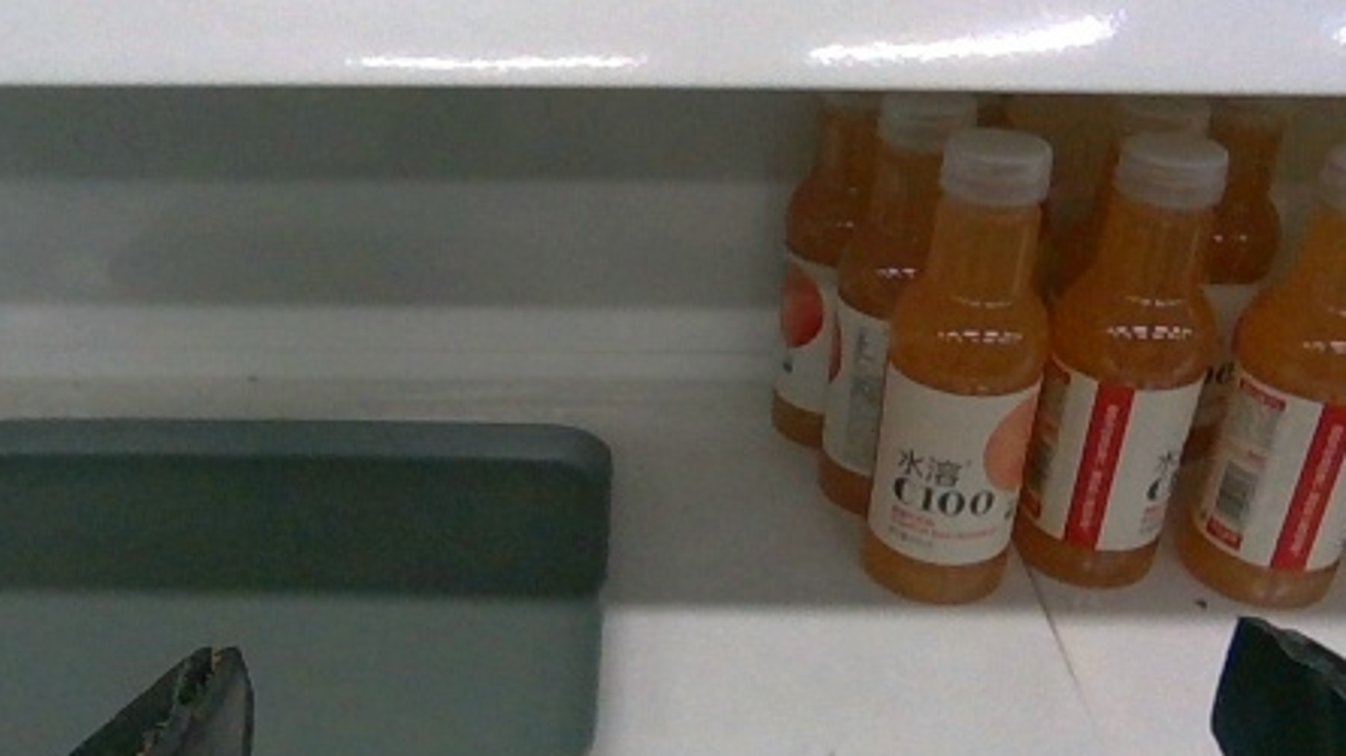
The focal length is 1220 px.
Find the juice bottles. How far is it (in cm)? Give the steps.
Position in the image: (1054, 385)
Endpoints: (1091, 589), (1169, 121)
Span in pixels = √((1169 - 1091)² + (589 - 121)²) = 474 px
Actual span ≈ 20.2 cm
Depth = focal length × actual span / span in pixels = 1220 × 20.2 / 474 = 52.0 cm
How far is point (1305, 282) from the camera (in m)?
0.48
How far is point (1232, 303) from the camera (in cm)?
52.5
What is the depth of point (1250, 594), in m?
0.53
